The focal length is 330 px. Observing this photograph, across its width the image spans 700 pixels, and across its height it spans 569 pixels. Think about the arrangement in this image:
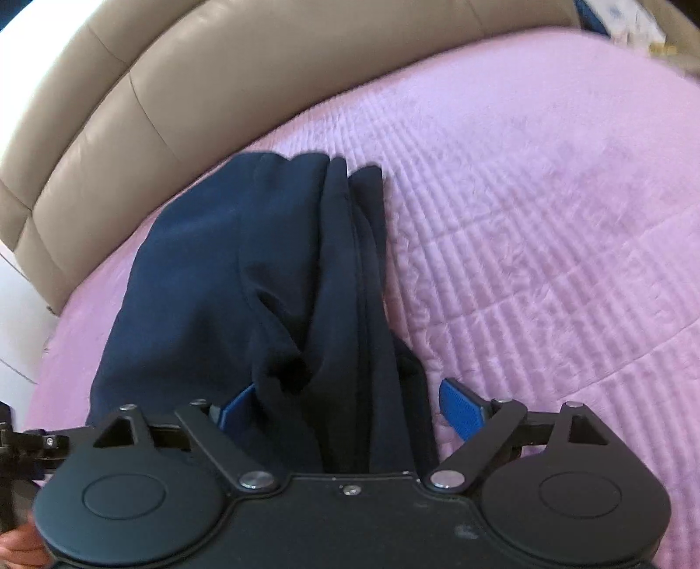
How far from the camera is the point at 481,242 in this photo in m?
0.20

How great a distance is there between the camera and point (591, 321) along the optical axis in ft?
0.45

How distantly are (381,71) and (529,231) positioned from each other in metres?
0.47

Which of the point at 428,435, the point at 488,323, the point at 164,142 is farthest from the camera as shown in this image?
the point at 164,142

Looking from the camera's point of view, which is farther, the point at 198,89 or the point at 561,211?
the point at 198,89

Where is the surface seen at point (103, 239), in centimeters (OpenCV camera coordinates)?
(-67.6, -17.8, 66.8)

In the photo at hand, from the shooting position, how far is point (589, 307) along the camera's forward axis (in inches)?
5.60

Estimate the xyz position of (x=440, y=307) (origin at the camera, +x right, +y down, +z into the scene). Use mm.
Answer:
(49, 0, 186)

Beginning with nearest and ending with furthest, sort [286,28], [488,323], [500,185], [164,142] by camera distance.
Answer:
[488,323] < [500,185] < [286,28] < [164,142]

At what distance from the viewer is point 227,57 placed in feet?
1.38

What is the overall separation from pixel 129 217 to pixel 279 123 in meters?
0.43

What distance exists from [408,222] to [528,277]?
100 mm

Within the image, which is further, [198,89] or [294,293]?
[198,89]

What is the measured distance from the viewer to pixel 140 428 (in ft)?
0.22

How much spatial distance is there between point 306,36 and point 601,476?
632 mm

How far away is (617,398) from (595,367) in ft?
0.07

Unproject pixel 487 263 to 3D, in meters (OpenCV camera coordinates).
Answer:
(0.081, -0.027, 0.189)

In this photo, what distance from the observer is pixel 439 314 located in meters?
0.18

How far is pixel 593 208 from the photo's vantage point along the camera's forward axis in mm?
169

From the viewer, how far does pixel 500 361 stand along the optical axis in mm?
154

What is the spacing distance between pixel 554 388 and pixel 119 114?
2.600 ft

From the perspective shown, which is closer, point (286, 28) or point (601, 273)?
point (601, 273)

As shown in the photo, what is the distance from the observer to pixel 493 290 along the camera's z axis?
177 mm
